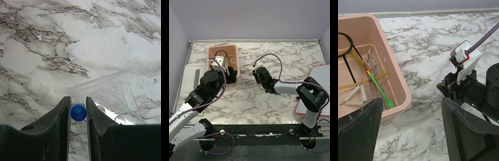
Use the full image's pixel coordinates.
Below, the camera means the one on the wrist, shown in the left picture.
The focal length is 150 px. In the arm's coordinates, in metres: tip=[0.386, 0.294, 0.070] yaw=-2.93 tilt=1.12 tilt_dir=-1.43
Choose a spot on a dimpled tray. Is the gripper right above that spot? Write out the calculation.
Dimpled tray: pixel (114, 96)
Spot straight below the gripper: (74, 104)
Error right in the image ≈ 0.057 m
Error up in the image ≈ 0.012 m
Image right, in the arm's axes = (cos(yaw), sin(yaw)) = (cos(-2.93), sin(-2.93)) = (-0.978, -0.210)
Image up, in the arm's axes = (-sin(yaw), cos(yaw)) = (0.210, -0.978)
Move = error right × image right + error up × image up = 0.057 × (-0.978, -0.210) + 0.012 × (0.210, -0.978) = (-0.053, -0.024) m
Target = tip + move = (0.386, 0.294) + (-0.053, -0.024) = (0.333, 0.270) m
Length of the move = √((-0.053)² + (-0.024)²) = 0.058 m
Lined up (within 0.02 m)? 0.058 ≥ 0.02, so no
